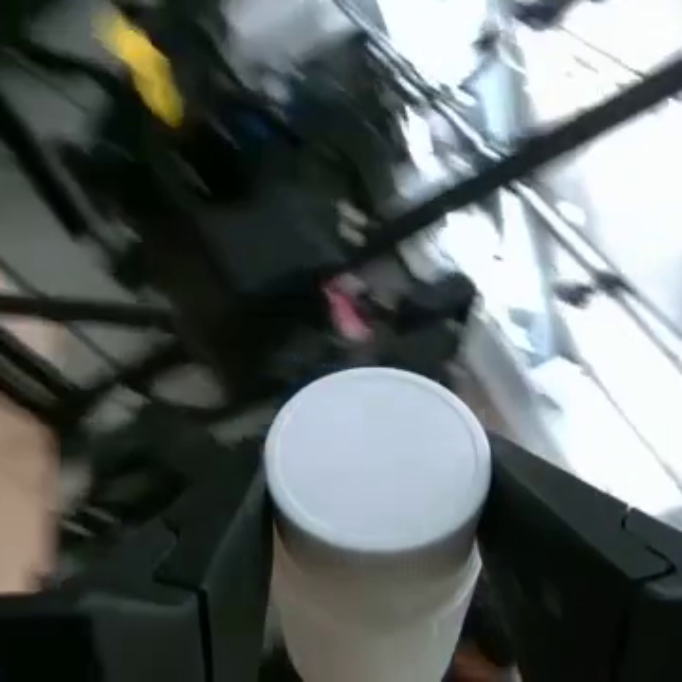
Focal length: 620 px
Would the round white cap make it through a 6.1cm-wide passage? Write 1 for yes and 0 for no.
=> 1
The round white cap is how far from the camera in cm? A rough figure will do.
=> 10cm.
